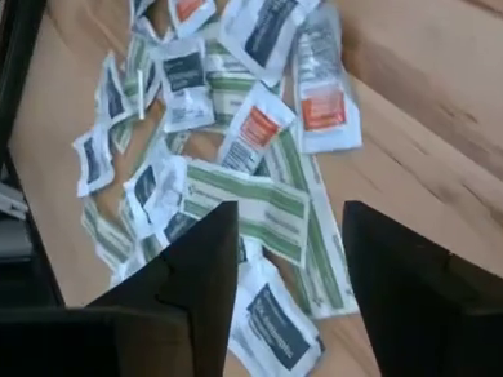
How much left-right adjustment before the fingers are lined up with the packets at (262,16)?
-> Left: 0.7 cm.
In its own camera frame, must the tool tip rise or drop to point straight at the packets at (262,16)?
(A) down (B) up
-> (B)
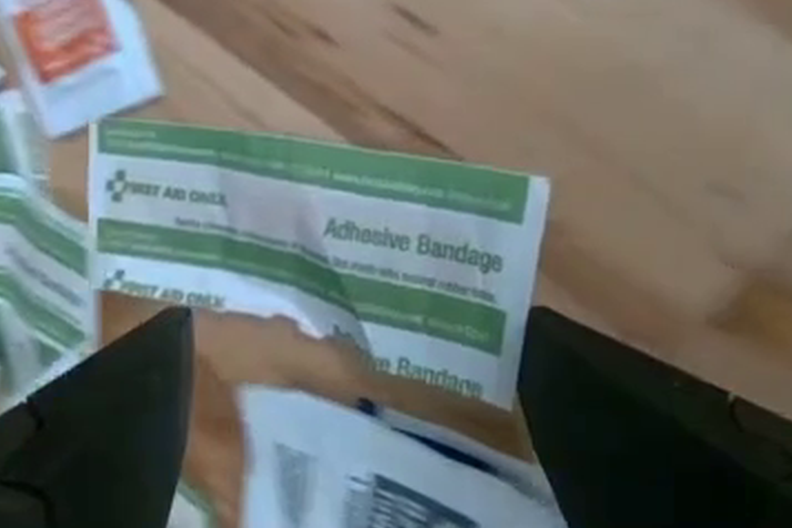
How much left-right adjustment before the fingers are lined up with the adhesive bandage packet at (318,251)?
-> Left: 0.6 cm.
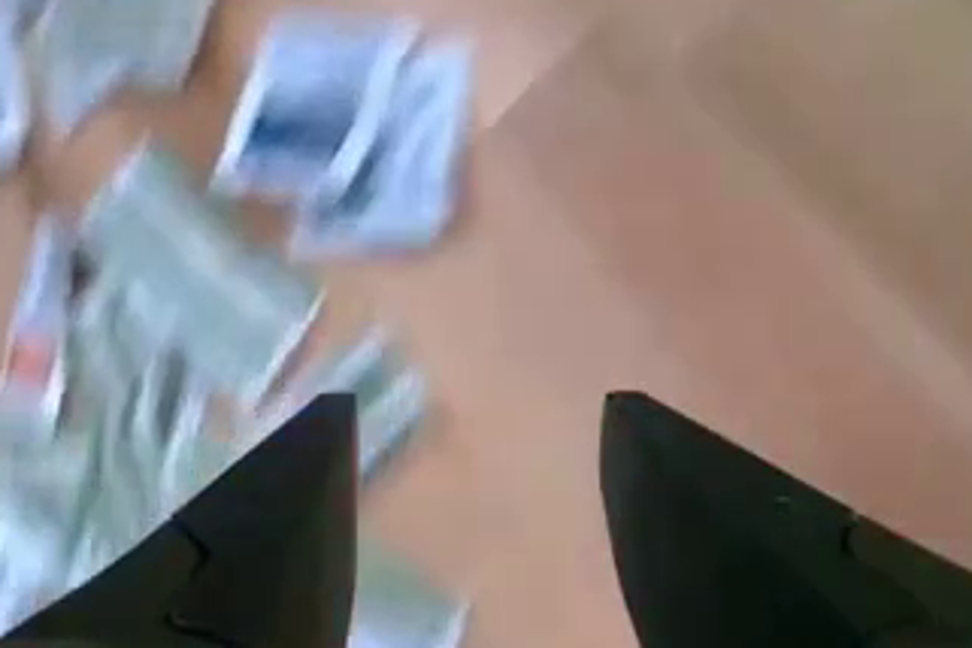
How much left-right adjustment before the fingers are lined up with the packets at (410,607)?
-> Left: 0.8 cm.
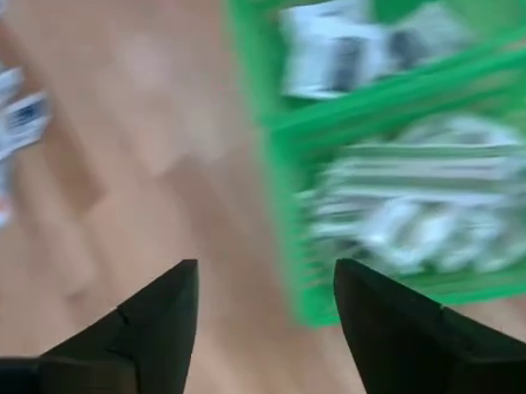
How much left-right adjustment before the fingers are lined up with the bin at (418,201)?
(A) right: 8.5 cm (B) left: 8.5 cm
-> (A)
